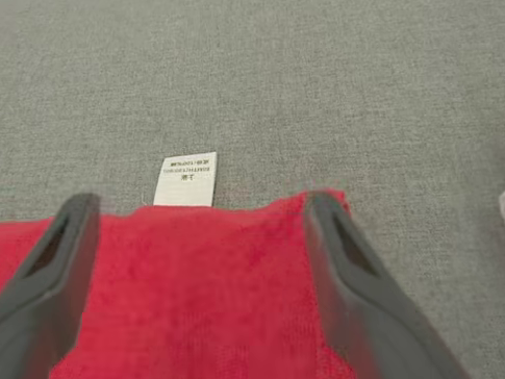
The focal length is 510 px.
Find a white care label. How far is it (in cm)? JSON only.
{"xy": [185, 188], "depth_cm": 22.3}
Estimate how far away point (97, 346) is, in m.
0.191
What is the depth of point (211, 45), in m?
0.287
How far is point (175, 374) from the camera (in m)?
0.181
